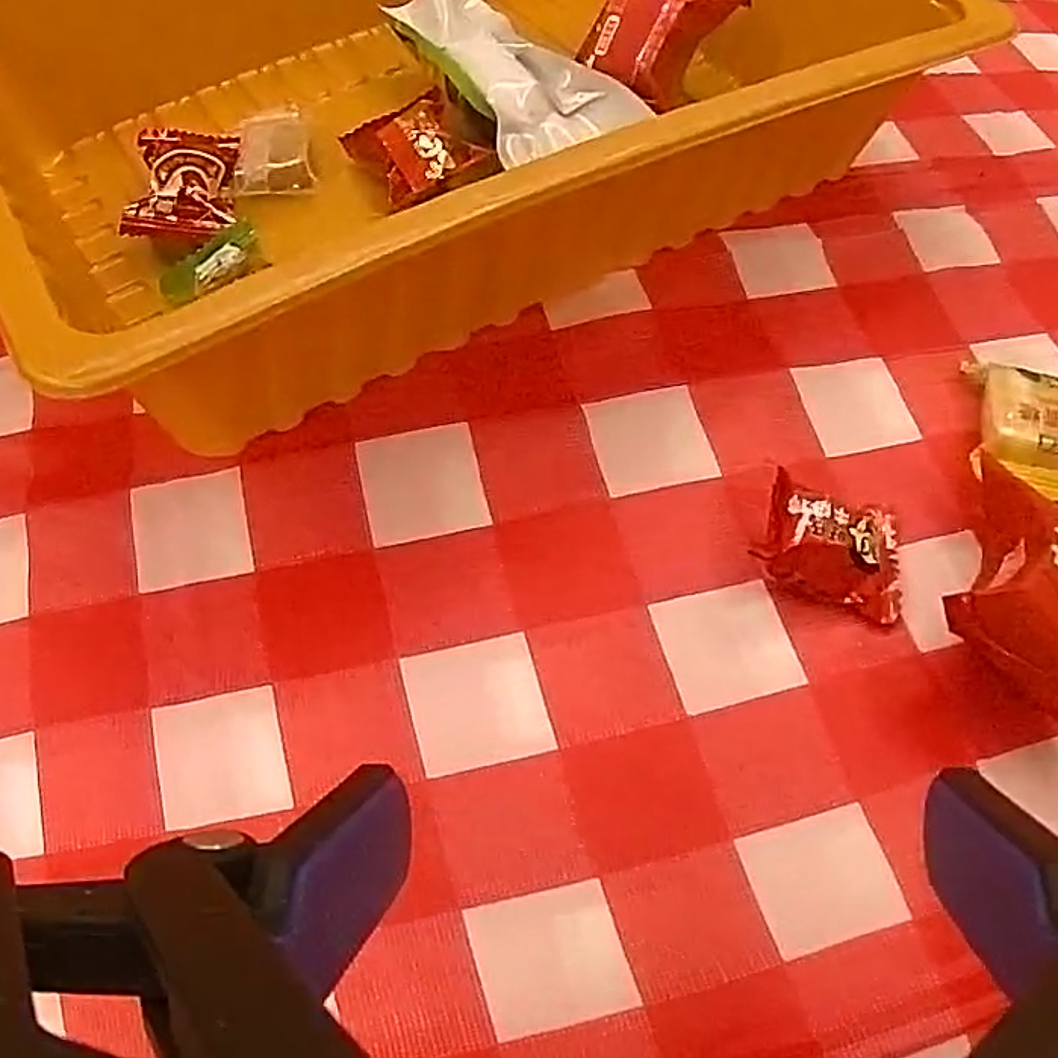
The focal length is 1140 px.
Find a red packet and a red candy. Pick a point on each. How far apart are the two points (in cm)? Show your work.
Red packet: at (1039, 609), depth ≈ 22.4 cm
Red candy: at (836, 554), depth ≈ 24.4 cm
Offset in the image plane ≈ 4.1 cm
Depth offset = 24.4 − 22.4 = 2.0 cm
Total distance = √(offset in the image plane² + depth offset²) = √(4.1² + 2.0²) = 4.6 cm
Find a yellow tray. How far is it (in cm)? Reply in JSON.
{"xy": [230, 0], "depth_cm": 33.4}
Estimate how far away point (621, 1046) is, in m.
0.192
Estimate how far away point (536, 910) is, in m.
0.207
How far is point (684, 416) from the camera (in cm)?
27.9
